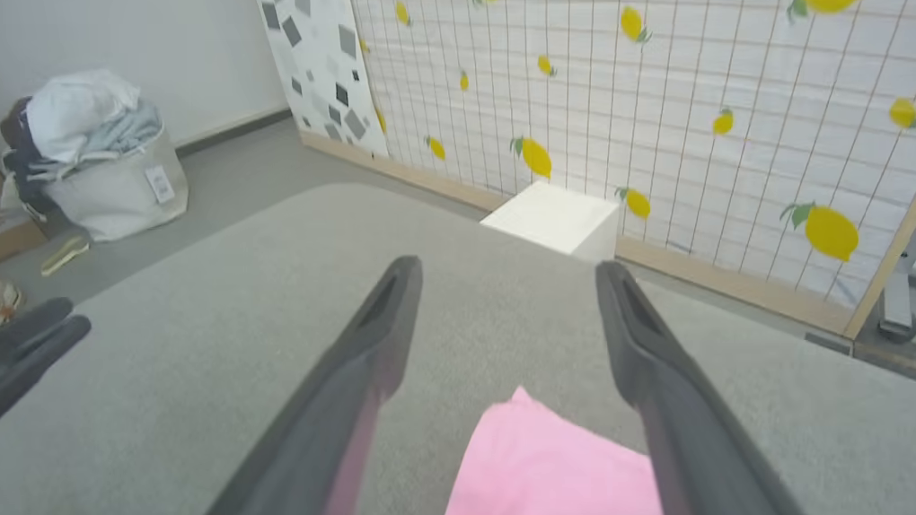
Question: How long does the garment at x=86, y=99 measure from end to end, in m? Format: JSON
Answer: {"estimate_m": 0.31}

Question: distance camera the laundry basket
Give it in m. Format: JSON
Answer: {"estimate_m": 1.32}

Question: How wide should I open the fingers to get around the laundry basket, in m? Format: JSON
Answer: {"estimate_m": 0.23}

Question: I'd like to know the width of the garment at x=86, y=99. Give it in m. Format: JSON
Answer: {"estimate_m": 0.19}

